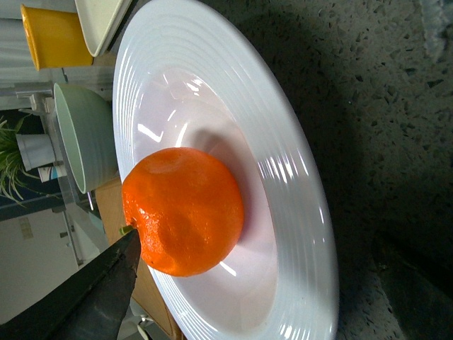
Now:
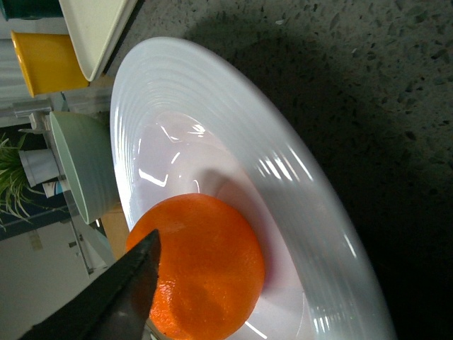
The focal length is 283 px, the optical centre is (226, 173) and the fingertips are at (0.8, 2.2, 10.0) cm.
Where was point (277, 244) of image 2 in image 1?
[258, 198]
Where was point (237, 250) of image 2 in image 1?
[220, 190]
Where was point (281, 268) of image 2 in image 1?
[259, 218]
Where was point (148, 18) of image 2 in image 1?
out of view
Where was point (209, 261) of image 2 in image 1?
[194, 194]
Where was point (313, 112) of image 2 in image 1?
[288, 66]
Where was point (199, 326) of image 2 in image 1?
[182, 252]
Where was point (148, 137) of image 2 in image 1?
[150, 92]
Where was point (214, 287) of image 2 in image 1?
[197, 218]
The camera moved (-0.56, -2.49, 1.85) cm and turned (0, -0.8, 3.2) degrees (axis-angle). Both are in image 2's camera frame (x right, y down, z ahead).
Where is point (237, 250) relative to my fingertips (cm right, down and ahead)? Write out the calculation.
In image 1: (220, 190)
Lens distortion: small
Without the rotation = (220, 190) rotated by (0, 0.8, -3.2) degrees = (225, 190)
Shift in y = 190 - 250 = -60 px
Pixels from centre = 190 - 173 = 17 px
Depth = (focal length * move down - pixels from centre * move ahead) / shift = (283 * (-2.49) - 17 * 1.85) / (-60) = (-704.67 - 31.45) / (-60) = -736.12 / (-60) = 12.3 cm
Right of the camera = (x - centre x) * depth / focal length = (237 - 226) * 12.3 / 283 = 0.5 cm
Down from the camera = (y - centre y) * depth / focal length = (250 - 173) * 12.3 / 283 = 3.3 cm
From the fingertips = (right, down, depth) - fingertips = (0.5, 3.3, 12.3) - (0.8, 2.2, 10.0) = (-0.3, 1.1, 2.3) cm
Between the fingers? no
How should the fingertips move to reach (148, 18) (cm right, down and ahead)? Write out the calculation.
In image 1: out of view, so can't triangulate
Depth by eye ~ 18.4 cm
Right of the camera = (x - centre x) * depth / focal length = (148 - 226) * 18.4 / 283 = -5.1 cm
Down from the camera = (y - centre y) * depth / focal length = (18 - 173) * 18.4 / 283 = -10.1 cm
From the fingertips = (right, down, depth) - fingertips = (-5.1, -10.1, 18.4) - (0.8, 2.2, 10.0) = (-5.9, -12.3, 8.4) cm
Between the fingers? no
